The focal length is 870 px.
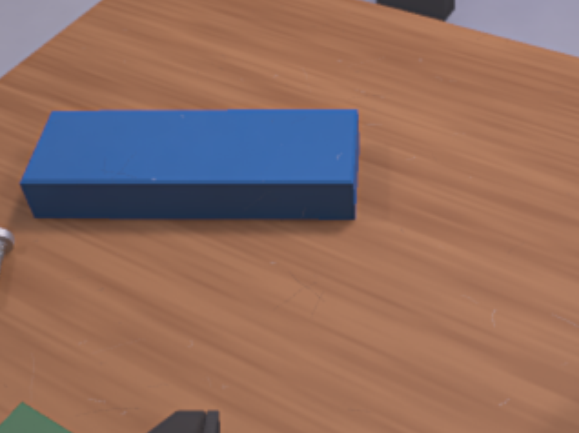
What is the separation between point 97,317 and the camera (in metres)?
0.316

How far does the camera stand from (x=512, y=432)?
0.269 meters

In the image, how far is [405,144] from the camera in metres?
0.363

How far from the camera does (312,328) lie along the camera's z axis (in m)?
0.303

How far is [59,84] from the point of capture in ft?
1.358

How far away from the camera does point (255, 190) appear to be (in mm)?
328

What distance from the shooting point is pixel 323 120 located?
34.5cm

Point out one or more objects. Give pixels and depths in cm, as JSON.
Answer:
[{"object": "block", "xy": [195, 164], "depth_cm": 33.4}]
